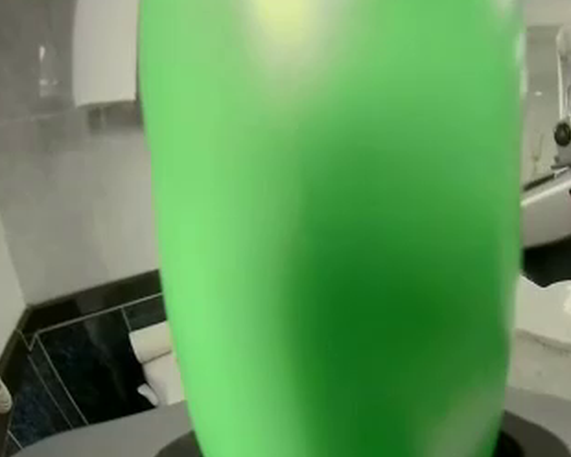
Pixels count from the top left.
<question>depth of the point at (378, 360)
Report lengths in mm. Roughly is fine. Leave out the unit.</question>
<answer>38</answer>
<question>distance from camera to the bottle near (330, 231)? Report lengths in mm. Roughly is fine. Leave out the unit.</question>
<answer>38</answer>
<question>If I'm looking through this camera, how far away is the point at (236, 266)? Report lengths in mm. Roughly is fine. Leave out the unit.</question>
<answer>42</answer>
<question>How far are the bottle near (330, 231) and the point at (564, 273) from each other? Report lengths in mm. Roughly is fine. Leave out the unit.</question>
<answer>218</answer>
